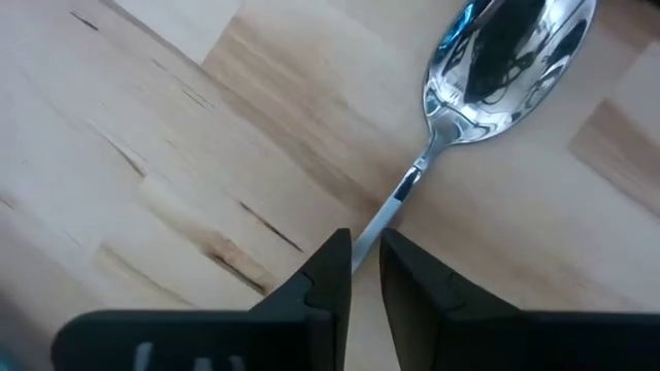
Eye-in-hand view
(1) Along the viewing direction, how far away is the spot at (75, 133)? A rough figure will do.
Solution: about 12 cm
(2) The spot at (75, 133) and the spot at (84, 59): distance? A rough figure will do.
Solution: about 3 cm
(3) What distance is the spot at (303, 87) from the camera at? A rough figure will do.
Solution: about 11 cm
